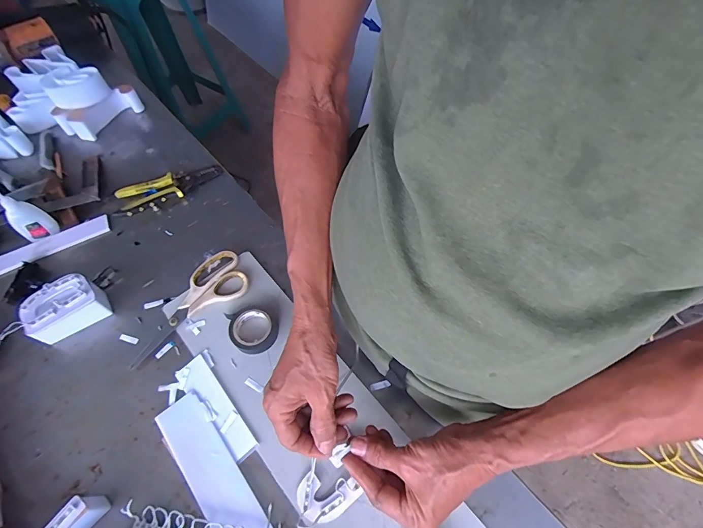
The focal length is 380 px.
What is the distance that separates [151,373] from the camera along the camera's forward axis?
0.473 m

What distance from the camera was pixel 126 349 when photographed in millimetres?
489

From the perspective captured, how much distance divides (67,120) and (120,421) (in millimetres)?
524

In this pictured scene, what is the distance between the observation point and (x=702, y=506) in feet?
3.389

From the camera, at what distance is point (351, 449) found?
37.2 cm

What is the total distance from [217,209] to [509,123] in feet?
1.638

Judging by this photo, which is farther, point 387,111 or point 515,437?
point 515,437

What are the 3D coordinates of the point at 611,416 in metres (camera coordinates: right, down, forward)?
(0.205, 0.120, 0.297)

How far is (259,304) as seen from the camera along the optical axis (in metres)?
0.504

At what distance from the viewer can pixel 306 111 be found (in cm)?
37.2

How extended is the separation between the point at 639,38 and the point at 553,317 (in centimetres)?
16.6

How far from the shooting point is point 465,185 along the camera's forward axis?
241mm

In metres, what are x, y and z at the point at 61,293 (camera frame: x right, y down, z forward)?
(-0.366, 0.037, 0.475)

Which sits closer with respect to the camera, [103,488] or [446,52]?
[446,52]

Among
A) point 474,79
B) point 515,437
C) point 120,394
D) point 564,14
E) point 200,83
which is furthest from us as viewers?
point 200,83

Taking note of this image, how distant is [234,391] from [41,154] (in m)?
0.561

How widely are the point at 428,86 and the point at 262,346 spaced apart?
363 millimetres

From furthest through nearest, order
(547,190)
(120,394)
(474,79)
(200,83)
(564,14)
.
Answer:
(200,83)
(120,394)
(547,190)
(474,79)
(564,14)

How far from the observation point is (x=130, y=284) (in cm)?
53.4

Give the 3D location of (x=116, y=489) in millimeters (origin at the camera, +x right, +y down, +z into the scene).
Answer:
(-257, 247, 412)

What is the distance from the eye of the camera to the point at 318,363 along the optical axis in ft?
1.162

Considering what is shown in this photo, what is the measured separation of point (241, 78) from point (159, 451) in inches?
71.65

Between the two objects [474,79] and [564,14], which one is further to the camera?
[474,79]
